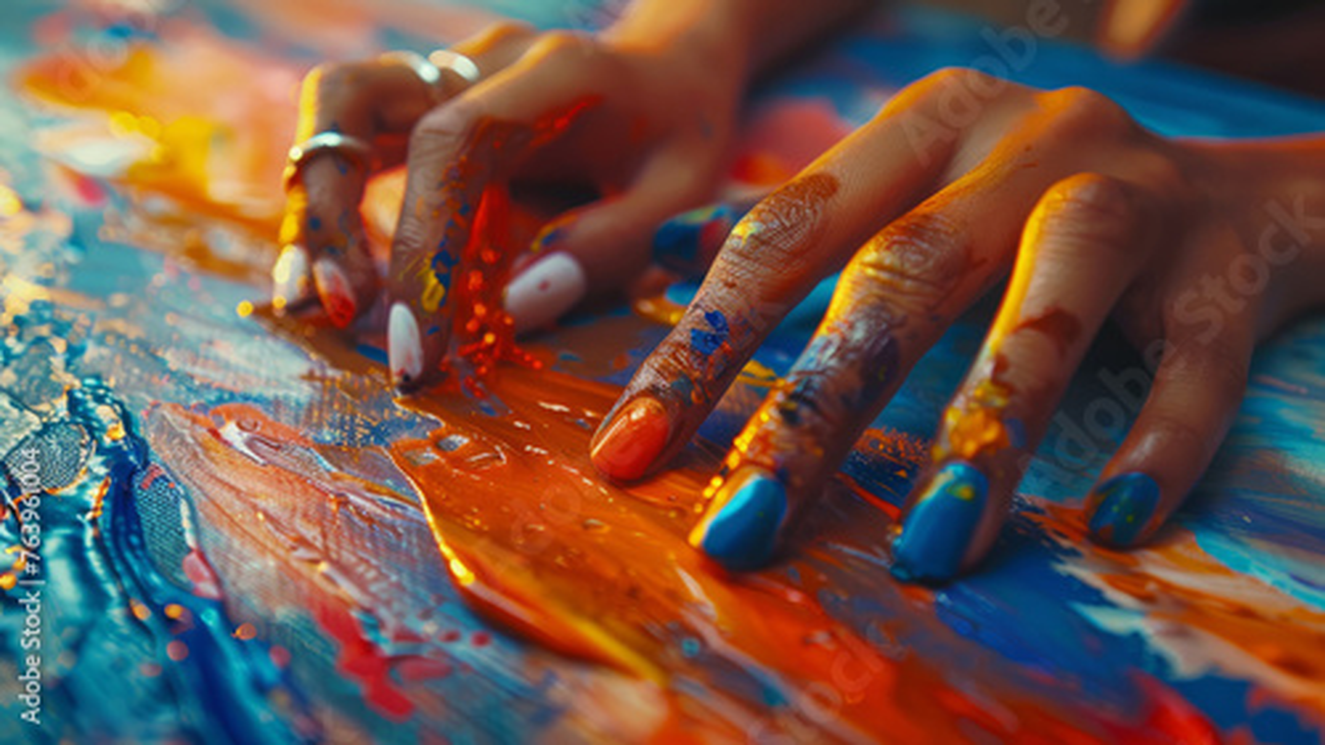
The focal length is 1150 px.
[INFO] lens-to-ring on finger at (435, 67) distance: 23.0 cm
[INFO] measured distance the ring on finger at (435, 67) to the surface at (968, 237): 11.8 cm
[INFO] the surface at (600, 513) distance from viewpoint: 15.5 cm
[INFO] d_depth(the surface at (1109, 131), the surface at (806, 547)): 3.3 cm
